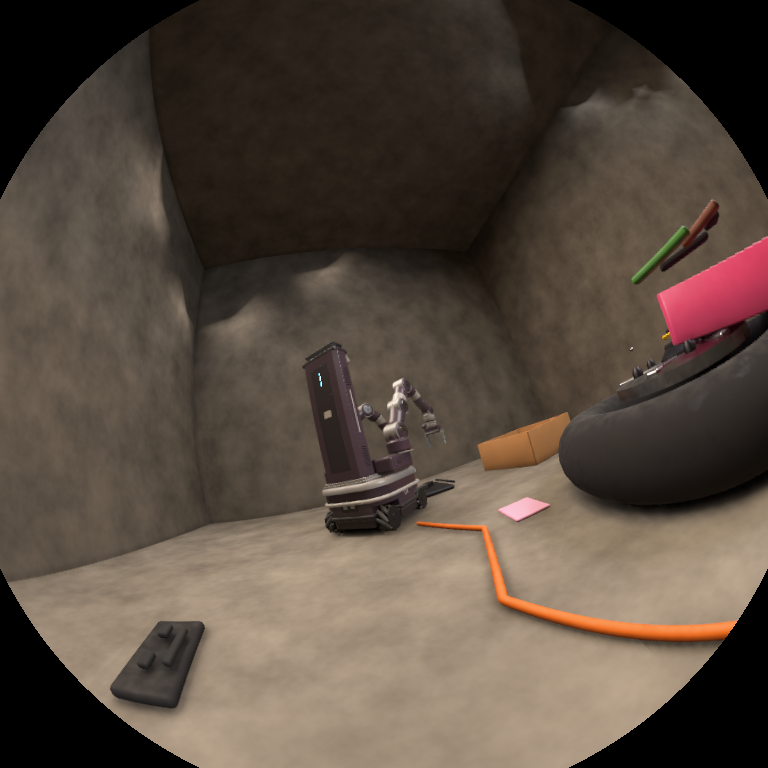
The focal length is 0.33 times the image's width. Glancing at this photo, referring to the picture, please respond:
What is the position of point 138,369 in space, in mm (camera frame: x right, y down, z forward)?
(-1840, -109, 1297)

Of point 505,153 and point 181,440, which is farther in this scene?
point 505,153

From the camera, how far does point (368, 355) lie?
2.917m

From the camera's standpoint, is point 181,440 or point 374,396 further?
point 374,396

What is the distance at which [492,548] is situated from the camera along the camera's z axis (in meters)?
0.505

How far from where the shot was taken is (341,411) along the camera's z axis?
3.803 ft

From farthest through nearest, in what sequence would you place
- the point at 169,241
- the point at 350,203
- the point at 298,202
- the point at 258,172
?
the point at 350,203 > the point at 298,202 > the point at 258,172 > the point at 169,241

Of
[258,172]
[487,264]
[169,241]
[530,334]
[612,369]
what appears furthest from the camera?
[487,264]

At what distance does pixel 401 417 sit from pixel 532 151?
388.2cm

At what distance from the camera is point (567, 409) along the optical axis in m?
2.767

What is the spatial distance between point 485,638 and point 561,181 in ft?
12.671

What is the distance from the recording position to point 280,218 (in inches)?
101.51

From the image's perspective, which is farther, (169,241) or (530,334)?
(530,334)

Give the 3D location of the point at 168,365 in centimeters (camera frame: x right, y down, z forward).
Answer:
(-200.6, -17.2, 179.6)

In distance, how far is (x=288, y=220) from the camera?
8.701 ft

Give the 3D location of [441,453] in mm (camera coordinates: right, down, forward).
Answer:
(633, 766, 2711)

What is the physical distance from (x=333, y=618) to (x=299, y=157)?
335.4 cm

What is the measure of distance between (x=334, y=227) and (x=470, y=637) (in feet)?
12.531

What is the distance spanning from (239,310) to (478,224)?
3.808 meters

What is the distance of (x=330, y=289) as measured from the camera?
10.244ft

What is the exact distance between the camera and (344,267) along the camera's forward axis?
3.304 metres

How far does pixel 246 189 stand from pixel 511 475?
3.625 metres

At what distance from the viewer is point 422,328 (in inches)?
126.79
